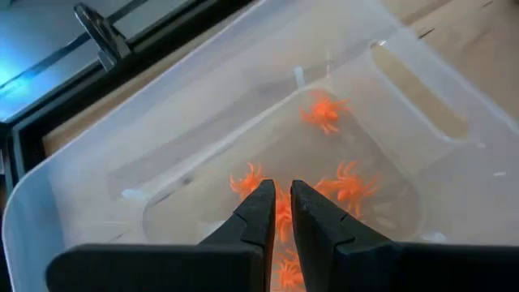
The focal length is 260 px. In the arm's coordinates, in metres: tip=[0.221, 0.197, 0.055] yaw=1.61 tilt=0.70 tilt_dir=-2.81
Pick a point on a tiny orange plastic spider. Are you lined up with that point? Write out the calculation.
Tiny orange plastic spider: pixel (284, 209)
Where the gripper would land if lowered vertically: (302, 208)
Gap right in the picture ≈ -0.012 m
Gap up in the picture ≈ -0.001 m
Picture right, in the arm's axes = (cos(yaw), sin(yaw)) = (cos(1.61), sin(1.61)) = (-0.039, 0.999)
Picture up, in the arm's axes = (-sin(yaw), cos(yaw)) = (-0.999, -0.039)
Move = gap right × picture right + gap up × picture up = -0.012 × (-0.039, 0.999) + (-0.001) × (-0.999, -0.039) = (0.001, -0.012) m
New position = tip + move = (0.221, 0.197) + (0.001, -0.012) = (0.222, 0.185) m
Distance to move = √(0.001² + (-0.012)²) = 0.012 m
Lined up (within 0.02 m)? 0.012 < 0.02, so yes
